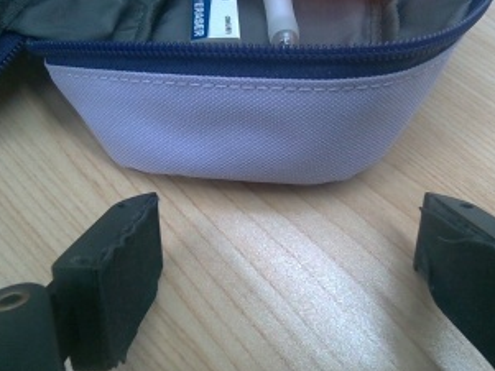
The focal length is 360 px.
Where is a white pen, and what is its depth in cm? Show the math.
Position in the image: (283, 30)
Opposite edges: (266, 23), (294, 19)
Apparent size = sqrt((294 - 266)**2 + (23 - 19)**2) = 28 px
True size ~ 1.0 cm
Distance = focal length * true size / apparent size = 360 * 1.0 / 28 = 12.9 cm
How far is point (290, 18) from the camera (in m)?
0.13
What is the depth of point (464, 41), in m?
0.15
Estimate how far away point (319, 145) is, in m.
0.10
